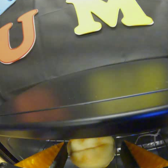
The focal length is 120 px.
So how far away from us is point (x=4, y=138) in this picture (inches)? The camera is 5.0 inches from point (x=4, y=138).
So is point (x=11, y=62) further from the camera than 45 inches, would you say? nope
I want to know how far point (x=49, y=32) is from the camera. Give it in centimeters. Depth: 48.0 centimeters.
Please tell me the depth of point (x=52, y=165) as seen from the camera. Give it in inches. Depth: 3.2 inches.
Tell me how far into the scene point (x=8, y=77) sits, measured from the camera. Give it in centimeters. Roughly 53.7 centimeters.
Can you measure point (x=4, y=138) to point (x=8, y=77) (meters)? I get 0.513 meters.
